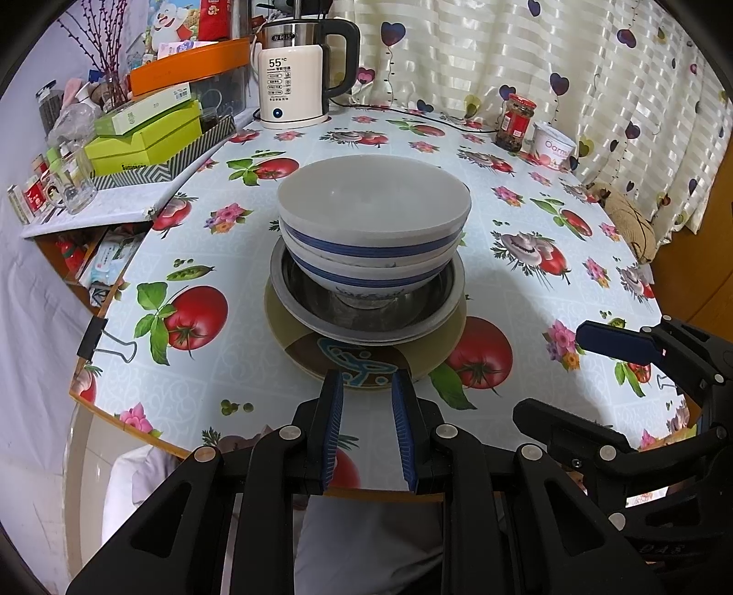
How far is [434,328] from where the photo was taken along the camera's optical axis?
15.7cm

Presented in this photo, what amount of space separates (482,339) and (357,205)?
0.493 ft

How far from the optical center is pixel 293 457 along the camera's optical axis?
0.072 m

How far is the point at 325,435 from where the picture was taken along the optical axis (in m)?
0.079

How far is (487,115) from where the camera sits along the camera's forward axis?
556 mm

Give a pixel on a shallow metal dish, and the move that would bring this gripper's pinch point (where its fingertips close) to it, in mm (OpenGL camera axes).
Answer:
(367,311), offset (2, 32, -63)

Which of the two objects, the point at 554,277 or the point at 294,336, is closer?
the point at 294,336

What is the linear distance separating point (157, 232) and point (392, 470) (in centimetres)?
36.3

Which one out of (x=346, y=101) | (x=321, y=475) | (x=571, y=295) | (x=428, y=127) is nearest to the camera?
(x=321, y=475)

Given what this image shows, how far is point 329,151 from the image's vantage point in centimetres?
39.7

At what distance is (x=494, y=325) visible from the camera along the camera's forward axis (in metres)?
0.235

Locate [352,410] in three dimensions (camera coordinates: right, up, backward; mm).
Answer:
(-8, -72, -186)

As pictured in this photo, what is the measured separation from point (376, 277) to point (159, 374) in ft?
0.644

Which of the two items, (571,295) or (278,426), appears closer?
(278,426)

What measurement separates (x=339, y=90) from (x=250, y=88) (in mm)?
334

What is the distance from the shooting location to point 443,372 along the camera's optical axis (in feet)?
0.679

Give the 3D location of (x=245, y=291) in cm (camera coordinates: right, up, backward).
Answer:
(-10.7, 1.4, -23.7)

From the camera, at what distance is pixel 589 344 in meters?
0.136
